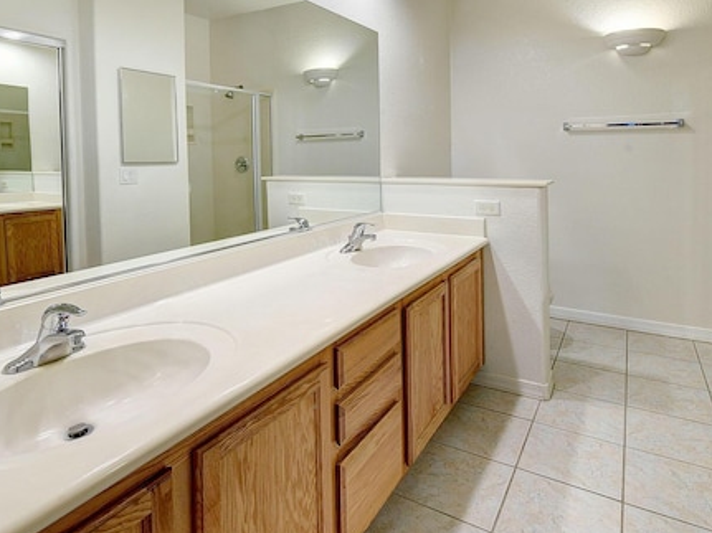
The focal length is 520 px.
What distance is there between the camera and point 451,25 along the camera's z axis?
3883 mm

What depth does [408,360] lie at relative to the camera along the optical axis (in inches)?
68.0

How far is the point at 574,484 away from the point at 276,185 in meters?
1.60

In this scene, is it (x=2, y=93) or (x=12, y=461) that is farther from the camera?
(x=2, y=93)

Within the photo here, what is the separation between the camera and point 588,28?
11.3ft

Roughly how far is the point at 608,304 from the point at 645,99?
1.36m

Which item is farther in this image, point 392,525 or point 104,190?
point 392,525

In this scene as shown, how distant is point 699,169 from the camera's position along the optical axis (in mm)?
3221

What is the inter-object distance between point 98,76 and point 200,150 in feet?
1.35

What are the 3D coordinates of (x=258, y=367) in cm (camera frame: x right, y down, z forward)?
(-19, 19, 101)

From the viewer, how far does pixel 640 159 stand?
3389mm

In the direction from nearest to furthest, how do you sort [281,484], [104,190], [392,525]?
1. [281,484]
2. [104,190]
3. [392,525]

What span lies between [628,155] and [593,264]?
76cm

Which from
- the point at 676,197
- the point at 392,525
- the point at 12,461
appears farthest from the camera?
the point at 676,197

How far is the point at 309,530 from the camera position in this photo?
119cm

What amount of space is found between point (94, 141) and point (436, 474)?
5.36 ft

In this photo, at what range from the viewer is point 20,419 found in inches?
38.4

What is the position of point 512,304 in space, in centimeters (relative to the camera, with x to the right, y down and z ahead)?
(78, 19, 262)

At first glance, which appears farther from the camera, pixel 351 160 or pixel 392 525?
pixel 351 160

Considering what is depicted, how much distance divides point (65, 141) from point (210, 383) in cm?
78

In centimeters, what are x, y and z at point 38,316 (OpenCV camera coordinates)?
(-73, 11, 120)

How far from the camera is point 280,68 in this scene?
210 cm

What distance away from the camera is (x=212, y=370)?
39.9 inches
